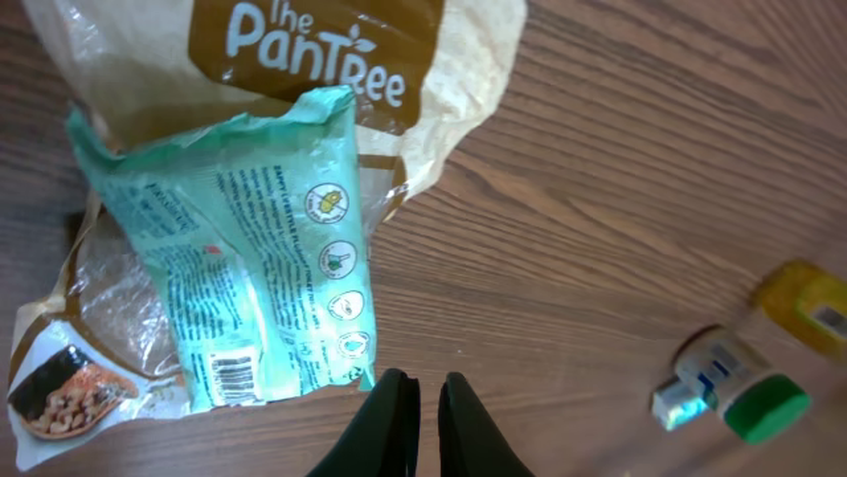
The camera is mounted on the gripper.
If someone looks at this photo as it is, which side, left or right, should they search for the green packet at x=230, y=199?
left

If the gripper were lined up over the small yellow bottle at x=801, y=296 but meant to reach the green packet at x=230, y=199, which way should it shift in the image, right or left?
left

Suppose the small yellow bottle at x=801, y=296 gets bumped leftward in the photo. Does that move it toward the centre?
yes

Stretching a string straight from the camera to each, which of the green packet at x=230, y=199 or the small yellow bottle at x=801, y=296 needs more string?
the small yellow bottle

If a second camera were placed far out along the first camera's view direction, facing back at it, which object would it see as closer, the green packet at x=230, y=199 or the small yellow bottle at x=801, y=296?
the small yellow bottle

